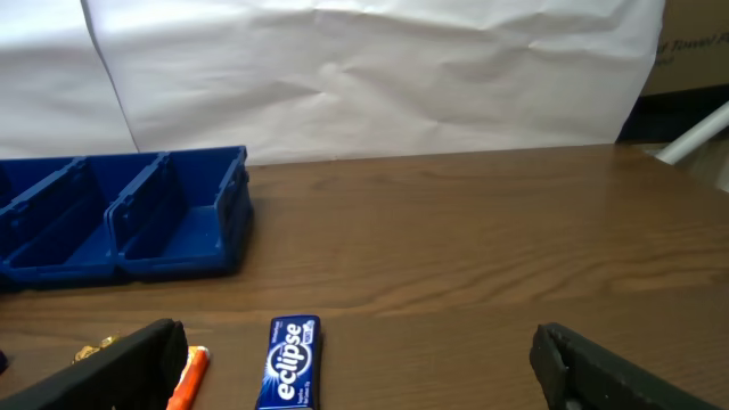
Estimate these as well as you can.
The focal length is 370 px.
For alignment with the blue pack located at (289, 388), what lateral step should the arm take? 5.0 centimetres to the left
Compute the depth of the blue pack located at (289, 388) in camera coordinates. 24.6 centimetres
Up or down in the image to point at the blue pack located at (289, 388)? Down
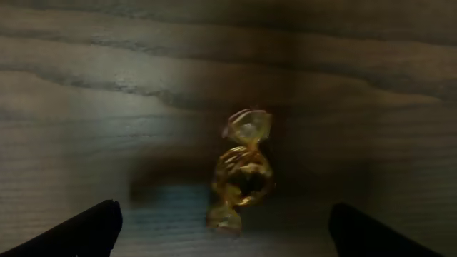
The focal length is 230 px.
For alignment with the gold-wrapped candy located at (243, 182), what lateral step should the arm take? 0.7 centimetres to the right
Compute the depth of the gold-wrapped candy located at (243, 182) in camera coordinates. 9.8 centimetres
